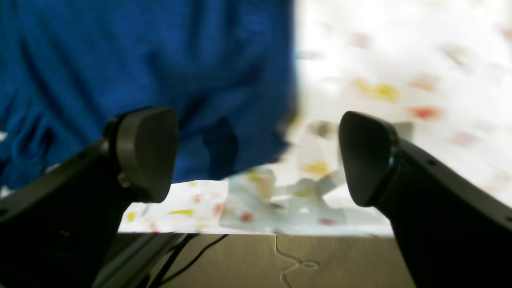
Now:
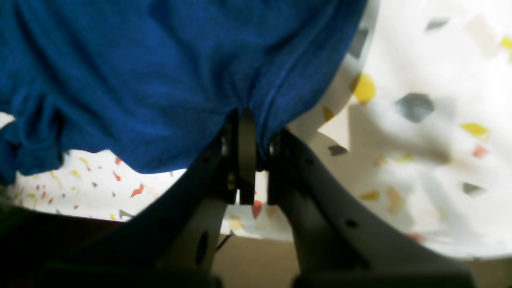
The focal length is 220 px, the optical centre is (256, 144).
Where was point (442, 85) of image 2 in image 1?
[336, 116]
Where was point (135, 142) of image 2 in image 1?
hidden
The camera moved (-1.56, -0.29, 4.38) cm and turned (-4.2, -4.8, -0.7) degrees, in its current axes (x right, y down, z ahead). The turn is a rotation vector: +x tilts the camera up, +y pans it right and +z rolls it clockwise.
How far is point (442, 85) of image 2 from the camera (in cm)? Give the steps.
Same point in image 1: (336, 116)
Lens distortion: small
Corrected for the turn = (336, 116) rotated by (4.2, 4.8, 0.7) degrees = (359, 99)
Shift in x = 359 − 442 = -83 px
Pixels from centre = 359 − 256 = 103 px
Depth = (focal length × move right − pixels from centre × move ahead) ÷ shift = (220 × (-1.56) − 103 × 4.38) ÷ (-83) = (-343.2 − 451.14) ÷ (-83) = -794.34 ÷ (-83) = 9.6 cm
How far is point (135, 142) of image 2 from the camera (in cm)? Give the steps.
Same point in image 1: hidden, so can't triangulate
Depth ≈ 16.4 cm
